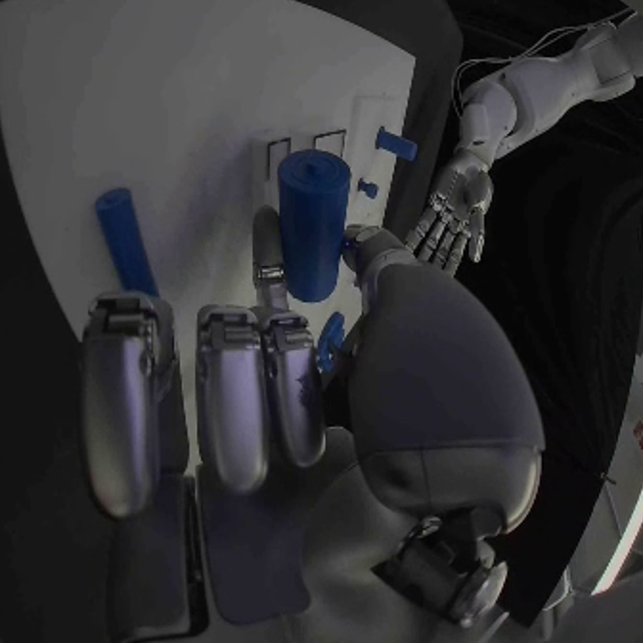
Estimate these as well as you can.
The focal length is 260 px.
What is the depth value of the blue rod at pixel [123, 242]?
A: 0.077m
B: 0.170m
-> A
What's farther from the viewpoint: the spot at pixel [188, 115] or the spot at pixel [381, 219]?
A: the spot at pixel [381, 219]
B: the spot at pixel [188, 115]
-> A
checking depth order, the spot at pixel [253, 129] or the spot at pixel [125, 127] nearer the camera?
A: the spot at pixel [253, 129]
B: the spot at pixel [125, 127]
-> B
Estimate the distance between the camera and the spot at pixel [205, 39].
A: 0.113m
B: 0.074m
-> B
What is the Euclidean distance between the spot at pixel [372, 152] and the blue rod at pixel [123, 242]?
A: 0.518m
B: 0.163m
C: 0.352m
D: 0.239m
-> D
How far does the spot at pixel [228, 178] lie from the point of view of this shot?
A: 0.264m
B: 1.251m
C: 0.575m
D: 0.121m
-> D
